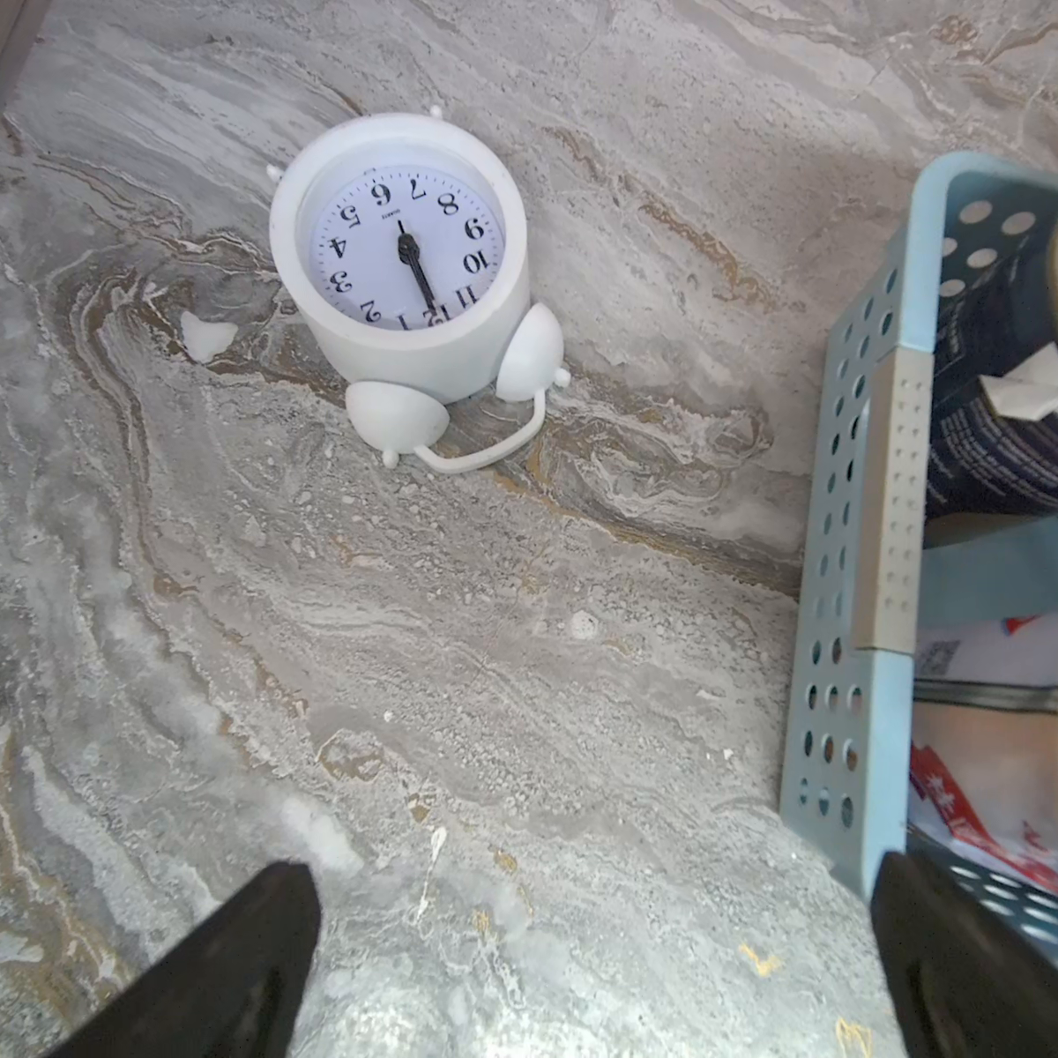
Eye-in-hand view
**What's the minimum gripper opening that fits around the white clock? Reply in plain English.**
Approximately 7.7 cm.

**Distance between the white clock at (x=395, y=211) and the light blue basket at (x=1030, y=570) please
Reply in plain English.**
~28.1 cm

